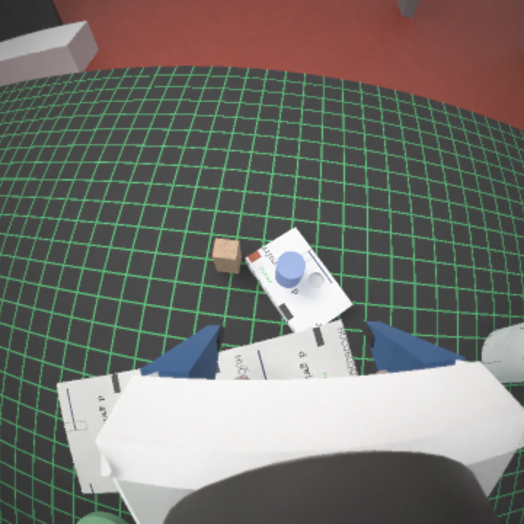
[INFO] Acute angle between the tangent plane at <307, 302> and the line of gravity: 90 deg
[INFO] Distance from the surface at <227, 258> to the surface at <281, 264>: 6 centimeters
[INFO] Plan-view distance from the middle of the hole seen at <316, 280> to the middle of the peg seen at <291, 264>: 3 centimeters
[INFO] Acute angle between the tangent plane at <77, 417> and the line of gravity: 90 deg
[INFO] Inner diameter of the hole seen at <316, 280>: 2 centimeters
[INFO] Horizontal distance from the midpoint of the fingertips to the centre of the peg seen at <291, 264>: 9 centimeters
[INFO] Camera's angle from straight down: 19 deg
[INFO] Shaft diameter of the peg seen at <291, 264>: 3 centimeters
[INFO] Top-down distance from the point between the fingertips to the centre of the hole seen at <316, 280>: 10 centimeters
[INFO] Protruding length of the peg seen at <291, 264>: 4 centimeters
